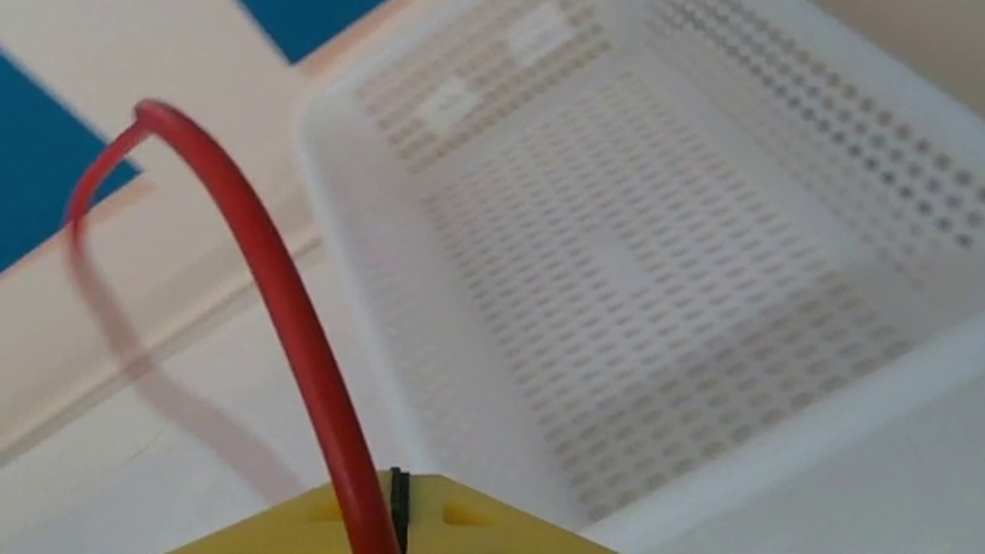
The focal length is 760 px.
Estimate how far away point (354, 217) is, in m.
0.45
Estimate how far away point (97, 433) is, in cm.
58.7
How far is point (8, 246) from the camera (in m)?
0.52
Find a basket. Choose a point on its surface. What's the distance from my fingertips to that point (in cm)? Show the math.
Where the fingertips would meet: at (401, 512), depth ≈ 9.4 cm
Basket: at (646, 217), depth ≈ 45.0 cm
Ahead = object depth - fingertip depth = 45.0 - 9.4 = 35.6 cm
Right of the fingertips ≈ 15.0 cm
Down from the fingertips ≈ -4.8 cm
Distance = sqrt(ahead^2 + right^2 + down^2) = sqrt(35.6^2 + 15.0^2 + (-4.8)^2) = 38.9 cm
